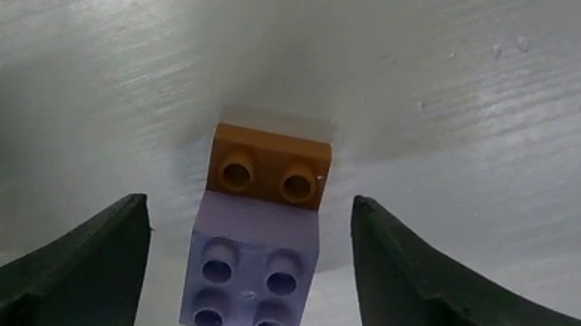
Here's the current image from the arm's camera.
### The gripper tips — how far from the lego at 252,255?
~1.2 cm

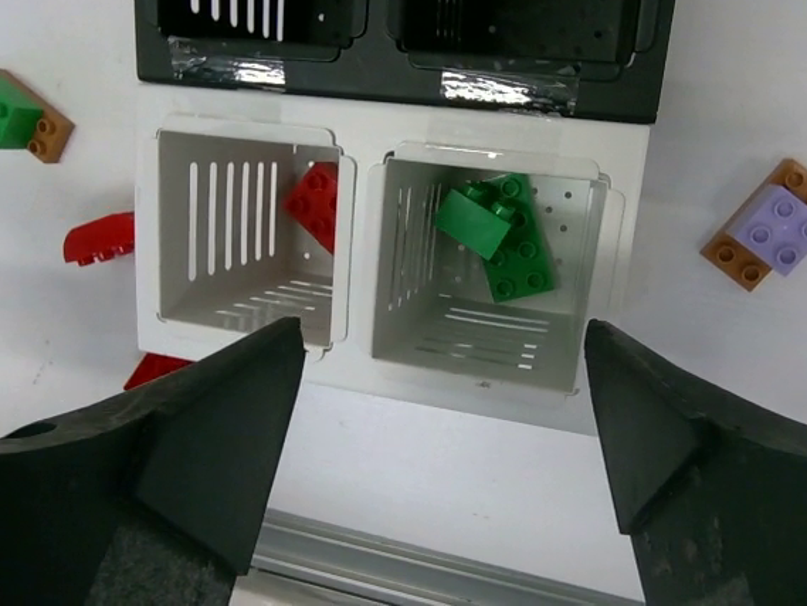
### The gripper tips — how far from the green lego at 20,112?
~35.0 cm

